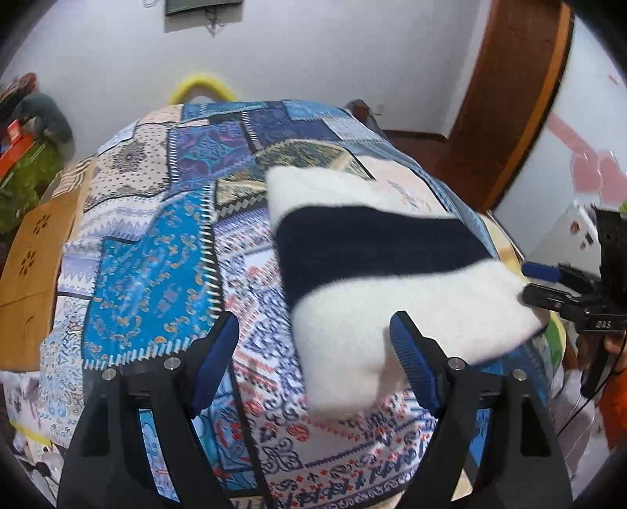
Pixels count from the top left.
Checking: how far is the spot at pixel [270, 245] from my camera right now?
267 millimeters

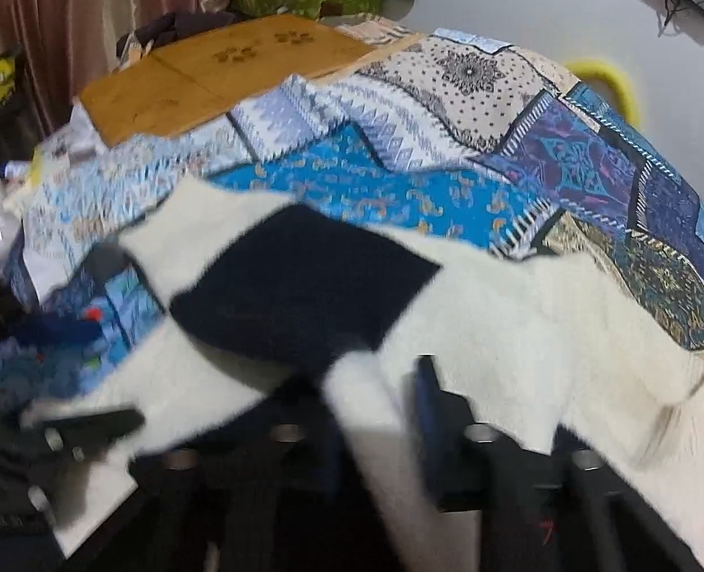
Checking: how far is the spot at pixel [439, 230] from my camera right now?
216 millimeters

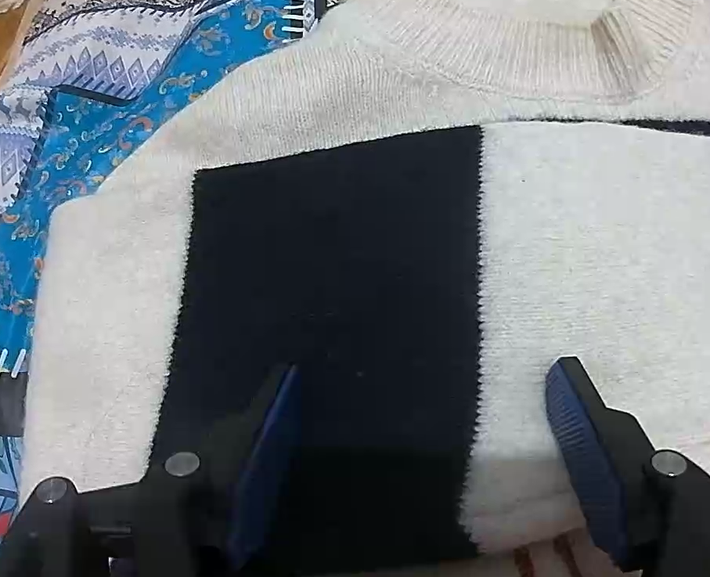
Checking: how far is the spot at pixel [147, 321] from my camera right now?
147 millimeters

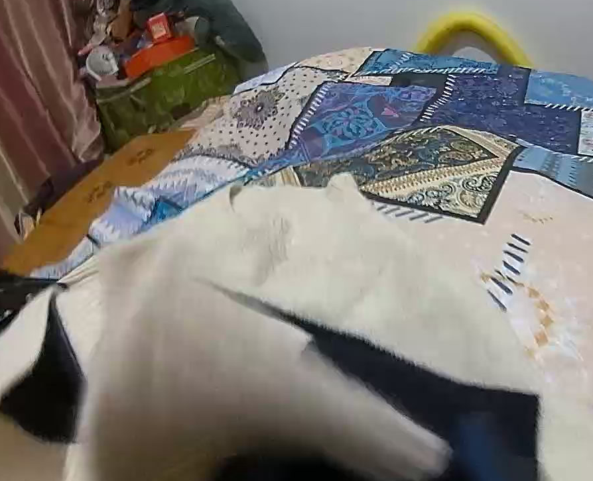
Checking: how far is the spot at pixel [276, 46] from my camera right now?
1626 millimeters

